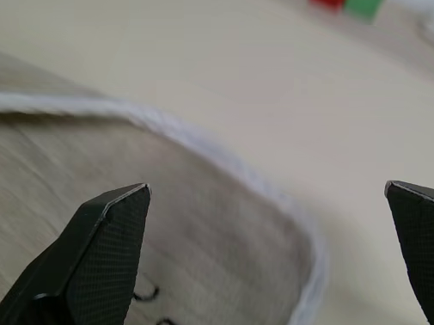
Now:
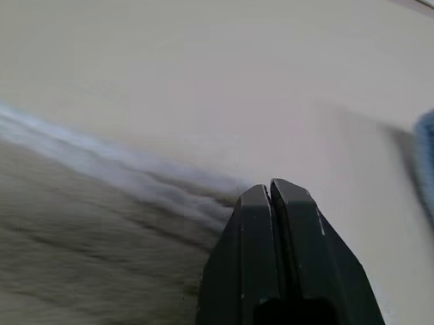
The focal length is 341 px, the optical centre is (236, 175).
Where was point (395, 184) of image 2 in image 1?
out of view
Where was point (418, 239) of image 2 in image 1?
out of view
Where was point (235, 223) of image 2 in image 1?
on the gripper
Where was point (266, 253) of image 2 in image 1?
on the gripper
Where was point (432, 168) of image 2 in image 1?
out of view
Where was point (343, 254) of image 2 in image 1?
on the gripper
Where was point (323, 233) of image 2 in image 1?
on the gripper
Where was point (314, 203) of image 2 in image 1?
on the gripper
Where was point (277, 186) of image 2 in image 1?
on the gripper
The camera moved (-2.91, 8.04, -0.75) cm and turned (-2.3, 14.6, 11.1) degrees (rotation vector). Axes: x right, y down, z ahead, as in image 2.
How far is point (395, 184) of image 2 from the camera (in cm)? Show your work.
In image 1: out of view, so can't triangulate
Estimated depth ≈ 14.8 cm
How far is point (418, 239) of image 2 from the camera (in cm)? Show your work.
In image 1: out of view, so can't triangulate
Estimated depth ≈ 12.9 cm
